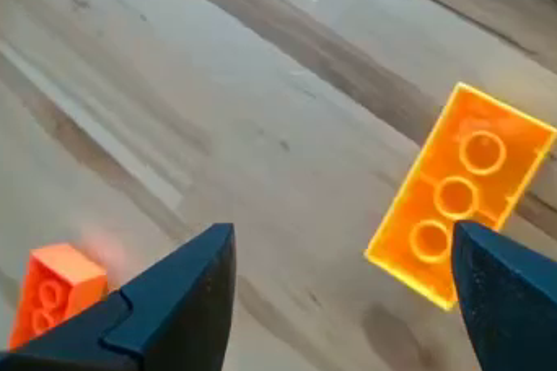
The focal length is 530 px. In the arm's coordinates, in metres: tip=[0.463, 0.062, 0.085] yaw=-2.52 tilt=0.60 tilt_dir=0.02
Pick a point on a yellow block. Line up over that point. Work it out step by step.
Yellow block: pixel (461, 194)
Spot straight below the gripper: (434, 207)
Gap right in the picture ≈ 0.008 m
Gap up in the picture ≈ 0.004 m
Picture right, in the arm's axes = (cos(yaw), sin(yaw)) = (cos(-2.52), sin(-2.52)) = (-0.813, -0.582)
Picture up, in the arm's axes = (-sin(yaw), cos(yaw)) = (0.582, -0.813)
Move = gap right × picture right + gap up × picture up = 0.008 × (-0.813, -0.582) + 0.004 × (0.582, -0.813) = (-0.004, -0.008) m
Goal = tip + move = (0.463, 0.062) + (-0.004, -0.008) = (0.459, 0.054) m
Distance to move = √((-0.004)² + (-0.008)²) = 0.009 m
Lined up to begin with (within 0.02 m)? 0.009 < 0.02, so yes
